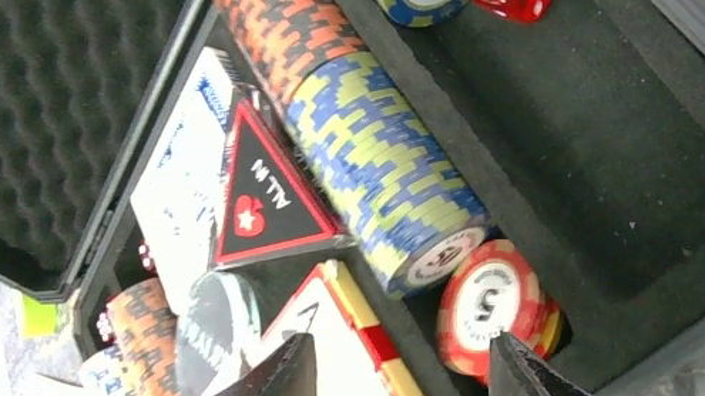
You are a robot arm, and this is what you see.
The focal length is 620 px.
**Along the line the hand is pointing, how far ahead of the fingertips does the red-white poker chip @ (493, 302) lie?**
2.2 centimeters

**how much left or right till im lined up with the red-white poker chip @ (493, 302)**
2.5 centimeters right

